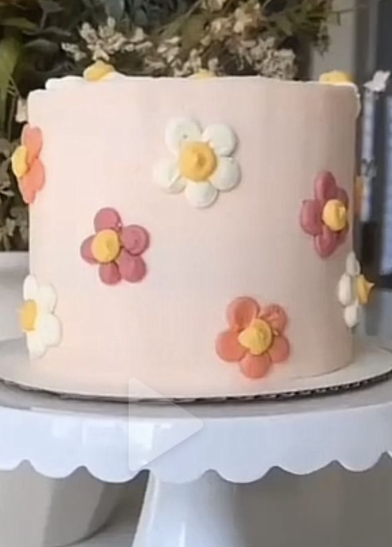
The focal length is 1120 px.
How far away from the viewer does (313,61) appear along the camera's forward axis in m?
1.41

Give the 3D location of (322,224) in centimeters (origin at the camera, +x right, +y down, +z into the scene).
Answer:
(7, -3, 64)

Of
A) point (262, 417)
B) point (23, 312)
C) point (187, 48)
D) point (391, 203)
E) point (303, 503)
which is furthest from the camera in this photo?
point (391, 203)

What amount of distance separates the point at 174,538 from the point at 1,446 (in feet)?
0.47

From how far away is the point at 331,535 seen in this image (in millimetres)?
923

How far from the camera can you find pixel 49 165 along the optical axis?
2.13 ft

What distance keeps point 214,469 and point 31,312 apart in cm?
17

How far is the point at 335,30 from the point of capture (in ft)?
5.29

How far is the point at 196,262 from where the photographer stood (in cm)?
61

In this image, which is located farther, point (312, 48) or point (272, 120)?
point (312, 48)

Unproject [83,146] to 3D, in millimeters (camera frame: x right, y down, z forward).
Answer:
(-63, -71, 626)

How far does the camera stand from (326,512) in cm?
98

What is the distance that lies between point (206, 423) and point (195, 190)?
128 millimetres

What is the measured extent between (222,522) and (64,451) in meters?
0.15

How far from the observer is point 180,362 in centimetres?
61

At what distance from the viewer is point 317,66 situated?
1.44 m

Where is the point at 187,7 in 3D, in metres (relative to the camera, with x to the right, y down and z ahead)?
(-0.01, -0.21, 0.90)

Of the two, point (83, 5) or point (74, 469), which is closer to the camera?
point (74, 469)

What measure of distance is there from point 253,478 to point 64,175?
0.67 ft

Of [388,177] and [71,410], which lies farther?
[388,177]

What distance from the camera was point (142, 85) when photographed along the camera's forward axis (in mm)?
609

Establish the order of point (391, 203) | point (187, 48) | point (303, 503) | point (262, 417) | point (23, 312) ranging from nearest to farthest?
point (262, 417), point (23, 312), point (187, 48), point (303, 503), point (391, 203)

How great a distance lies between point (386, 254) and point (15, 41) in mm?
925
